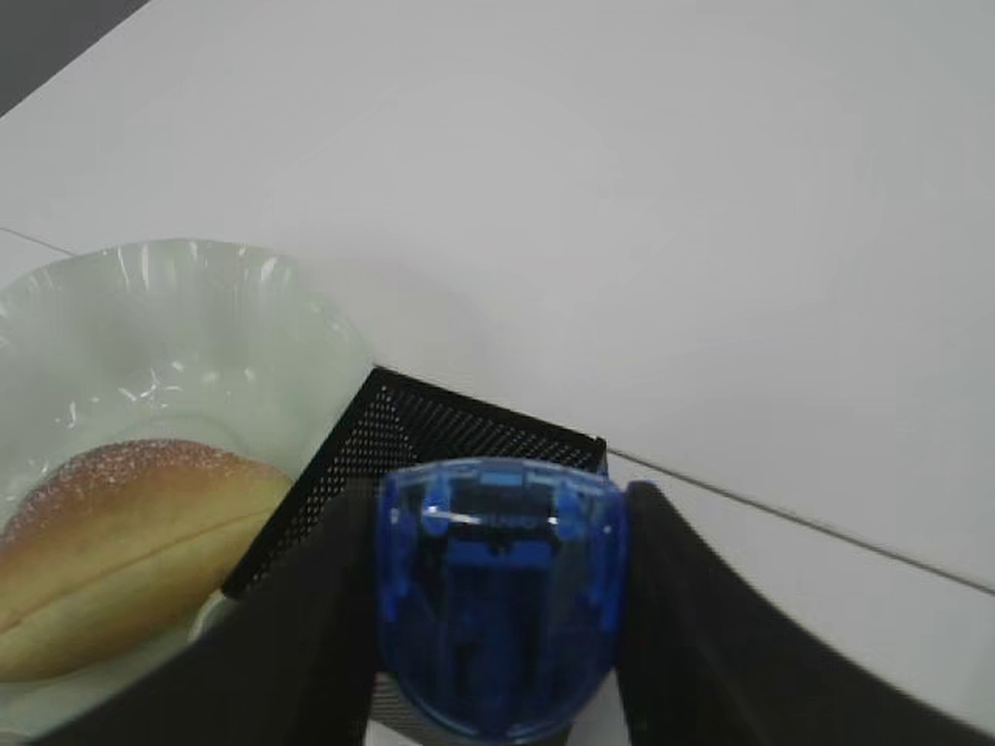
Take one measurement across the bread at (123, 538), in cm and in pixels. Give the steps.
Physical size ~ 6.9 cm
Opposite edges: (81, 454), (168, 628)
Apparent size = sqrt((168 - 81)**2 + (628 - 454)**2) = 195 px
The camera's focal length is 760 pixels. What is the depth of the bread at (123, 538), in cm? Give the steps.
Distance = focal length * physical size / apparent size = 760 * 6.9 / 195 = 26.9 cm
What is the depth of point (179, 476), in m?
0.270
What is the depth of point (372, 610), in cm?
10.2
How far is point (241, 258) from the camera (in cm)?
34.8
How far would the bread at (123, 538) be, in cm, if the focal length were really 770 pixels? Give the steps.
Distance = focal length * physical size / apparent size = 770 * 6.9 / 195 = 27.2 cm
